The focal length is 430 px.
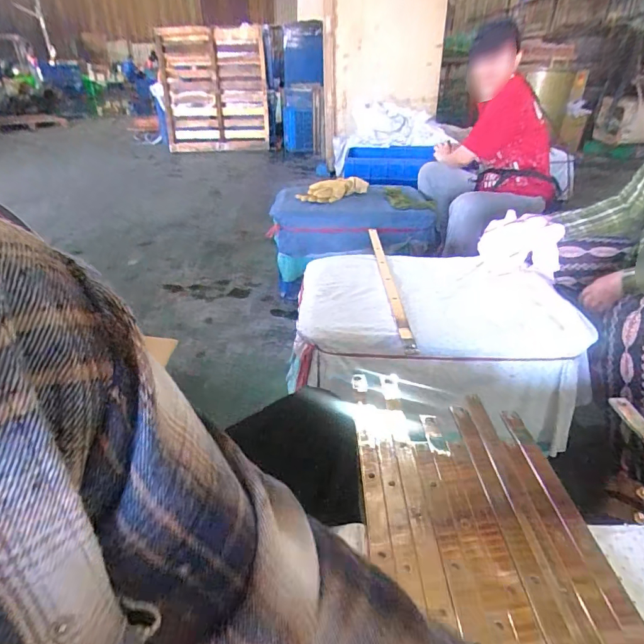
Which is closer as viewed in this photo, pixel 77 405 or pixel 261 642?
pixel 77 405

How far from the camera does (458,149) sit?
5.550 feet

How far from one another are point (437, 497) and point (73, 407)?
469 mm

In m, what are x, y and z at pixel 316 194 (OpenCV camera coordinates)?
(-0.024, -0.525, 1.744)

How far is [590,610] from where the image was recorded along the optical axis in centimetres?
40.0

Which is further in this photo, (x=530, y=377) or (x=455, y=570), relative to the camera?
(x=530, y=377)

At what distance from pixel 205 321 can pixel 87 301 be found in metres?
1.56

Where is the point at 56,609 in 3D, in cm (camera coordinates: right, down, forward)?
(-11.0, 11.9, 17.8)

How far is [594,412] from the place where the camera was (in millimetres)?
951

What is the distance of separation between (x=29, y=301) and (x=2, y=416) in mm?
48

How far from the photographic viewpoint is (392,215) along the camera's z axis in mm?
1632

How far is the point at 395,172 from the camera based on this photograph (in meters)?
2.51

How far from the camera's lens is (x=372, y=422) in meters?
0.62

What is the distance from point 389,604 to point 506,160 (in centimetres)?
169.2

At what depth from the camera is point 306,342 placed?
89.1 centimetres

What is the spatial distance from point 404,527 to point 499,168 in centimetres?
154.5

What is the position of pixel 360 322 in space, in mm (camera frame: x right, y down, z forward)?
(79, 1, 888)

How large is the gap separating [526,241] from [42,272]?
3.714 feet

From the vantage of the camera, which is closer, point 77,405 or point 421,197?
point 77,405

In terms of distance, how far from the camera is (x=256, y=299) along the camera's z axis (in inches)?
72.82

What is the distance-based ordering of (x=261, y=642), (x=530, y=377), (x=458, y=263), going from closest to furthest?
(x=261, y=642), (x=530, y=377), (x=458, y=263)

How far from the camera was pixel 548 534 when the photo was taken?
49.7cm

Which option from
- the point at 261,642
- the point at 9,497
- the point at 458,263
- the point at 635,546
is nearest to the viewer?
the point at 9,497
